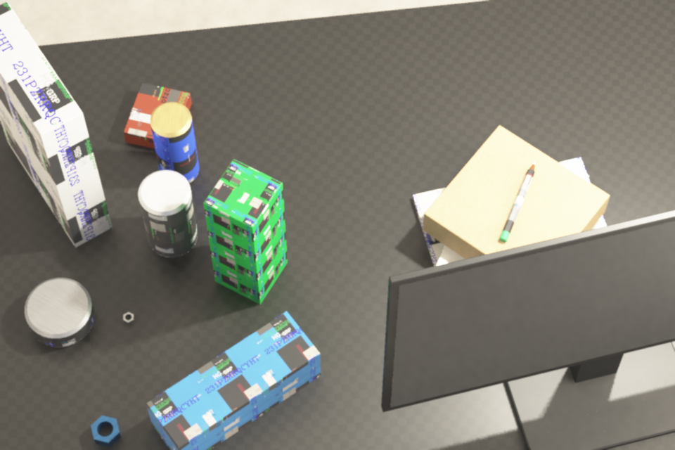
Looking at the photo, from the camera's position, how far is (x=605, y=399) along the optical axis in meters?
2.048

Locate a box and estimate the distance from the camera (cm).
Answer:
[235, 387], 199.0 cm

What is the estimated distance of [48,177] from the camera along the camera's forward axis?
204.4 cm

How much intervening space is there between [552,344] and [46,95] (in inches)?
25.93

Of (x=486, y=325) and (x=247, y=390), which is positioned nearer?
(x=486, y=325)

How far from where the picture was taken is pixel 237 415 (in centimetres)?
199.5

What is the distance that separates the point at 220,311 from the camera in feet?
6.941

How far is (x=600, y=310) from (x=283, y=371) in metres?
0.401

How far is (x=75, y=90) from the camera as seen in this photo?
2.275 metres

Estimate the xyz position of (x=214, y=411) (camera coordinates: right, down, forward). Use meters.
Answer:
(-0.147, 0.224, 1.975)

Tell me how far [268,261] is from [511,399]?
1.147ft

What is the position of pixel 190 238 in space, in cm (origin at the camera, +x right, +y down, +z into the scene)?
(-19.0, 1.8, 213.1)

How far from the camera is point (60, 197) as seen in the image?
6.697ft

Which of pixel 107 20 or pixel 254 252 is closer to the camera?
pixel 254 252

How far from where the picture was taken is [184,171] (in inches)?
85.35

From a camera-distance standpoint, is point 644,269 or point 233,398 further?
point 233,398

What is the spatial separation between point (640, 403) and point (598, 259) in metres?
0.391

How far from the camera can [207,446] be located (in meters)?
2.010
